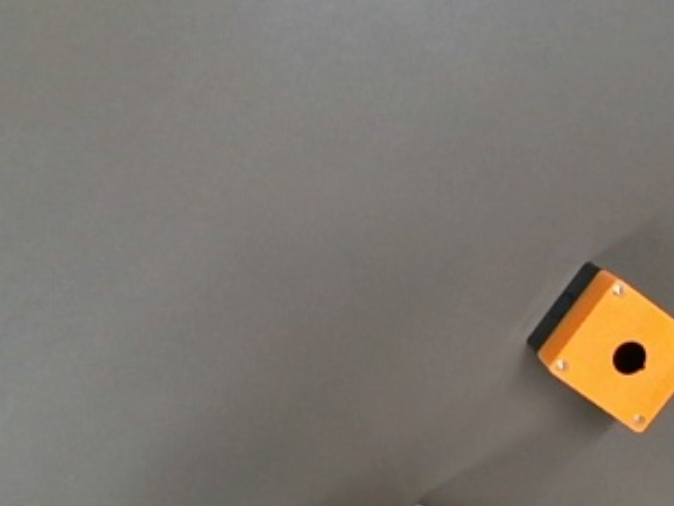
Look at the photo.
Q: how far the surface at x=317, y=334 from the surface at x=214, y=483
A: 5.0 in.
Q: Find the distance between the surface at x=5, y=437 and the surface at x=502, y=291.
A: 13.6 in.
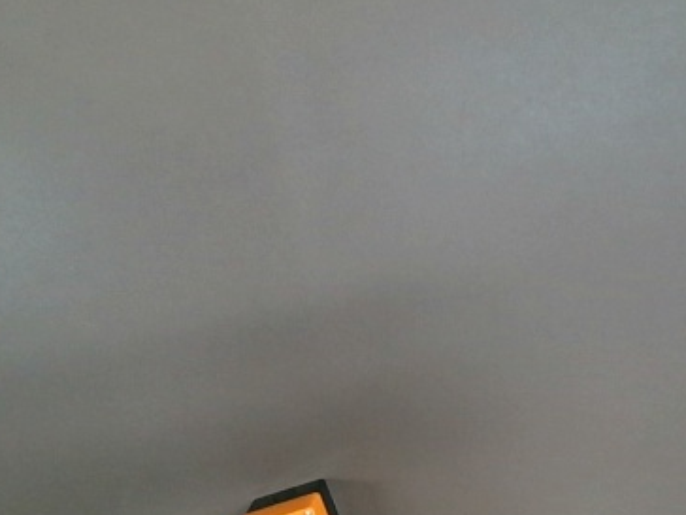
Q: how far the surface at x=558, y=200 from the surface at x=434, y=329
A: 5.9 in.
Q: Find the distance between the surface at x=355, y=266 and the surface at x=451, y=338.
A: 4.0 in.
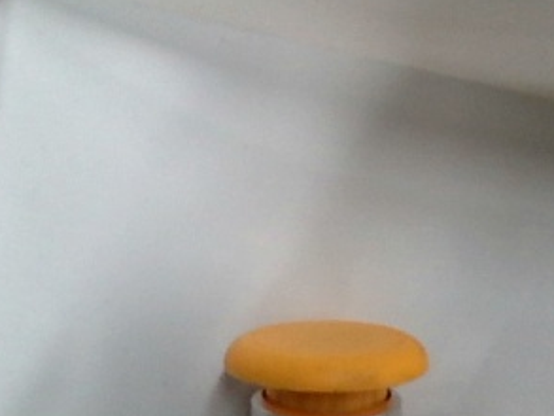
Q: how far the surface at x=484, y=263 from the surface at x=203, y=278
A: 2.4 in.
Q: Find the distance between the surface at x=335, y=269 and the surface at x=199, y=8.
A: 2.2 in.
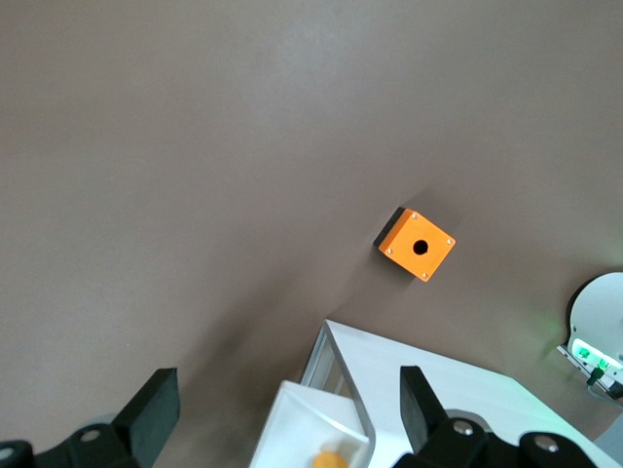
Q: how far the surface at x=65, y=147 from the surface at x=294, y=202
A: 12.6 in.
Q: Find the distance between the surface at x=407, y=225 and the surface at x=478, y=232.
A: 6.0 in.
